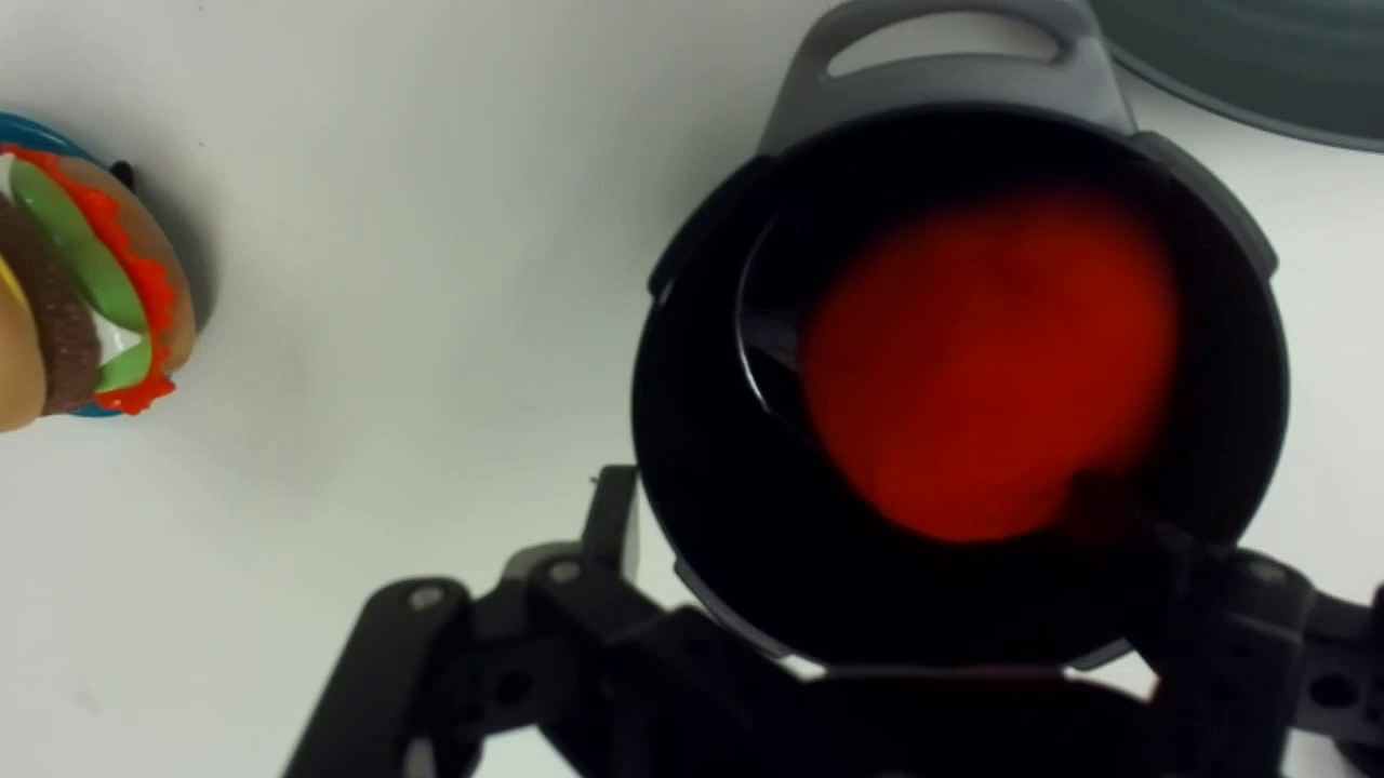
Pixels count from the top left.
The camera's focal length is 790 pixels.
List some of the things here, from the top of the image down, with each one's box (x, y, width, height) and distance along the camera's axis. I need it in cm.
1. black pot: [633, 0, 655, 667], 17.9 cm
2. dark gray plate: [1090, 0, 294, 151], 16.5 cm
3. blue plate: [0, 112, 121, 306], 22.9 cm
4. toy hamburger: [0, 143, 196, 288], 20.6 cm
5. red round object: [800, 187, 377, 355], 13.8 cm

